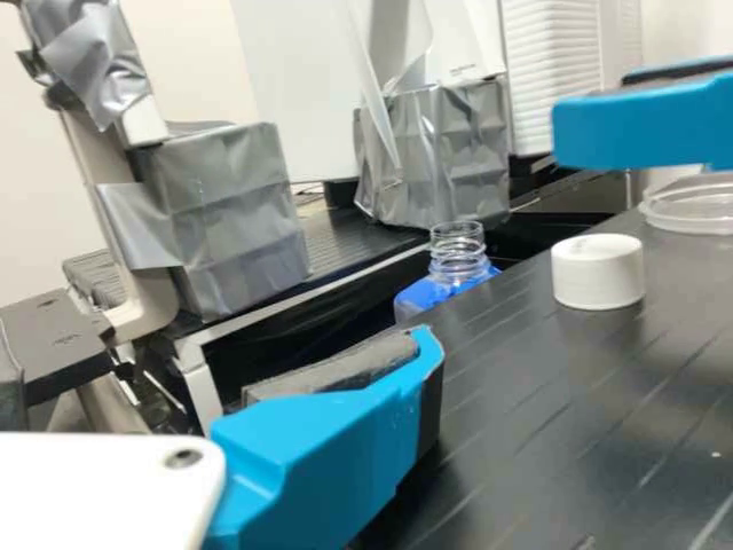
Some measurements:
Input: How much distance separates the camera from pixel (467,446) in millimeters?
Output: Its depth is about 155 millimetres.
Input: what is distance between pixel (84,20) and pixel (467,446)
I need it in millimeters.
Output: Best guess: 274 millimetres.
Input: I'd like the distance from the camera to pixel (84,20). I need it in millimeters.
Output: It's about 258 millimetres away.
Input: Identify the one closer to the camera: pixel (163,306) or pixel (40,217).
Output: Pixel (163,306), I think.
Input: Verify: pixel (709,481) has smaller depth from the camera than pixel (553,180).
Output: yep
